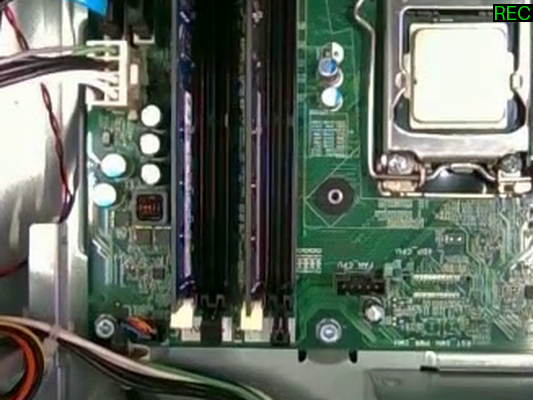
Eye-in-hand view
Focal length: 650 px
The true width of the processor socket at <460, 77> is 3.1 cm.
